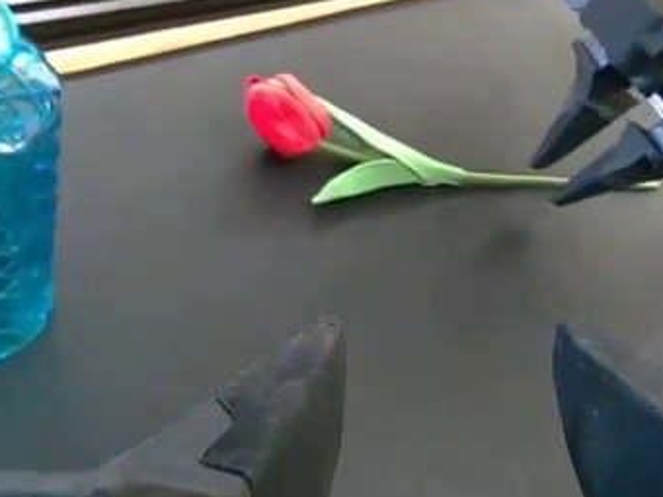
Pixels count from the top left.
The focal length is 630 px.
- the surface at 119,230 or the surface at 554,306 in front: the surface at 119,230
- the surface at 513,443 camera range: 30 centimeters
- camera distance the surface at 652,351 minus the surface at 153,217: 6 centimeters
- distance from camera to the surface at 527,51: 49 centimeters
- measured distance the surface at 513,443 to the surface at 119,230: 21 centimeters
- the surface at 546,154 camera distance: 38 centimeters
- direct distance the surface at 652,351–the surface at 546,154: 14 centimeters
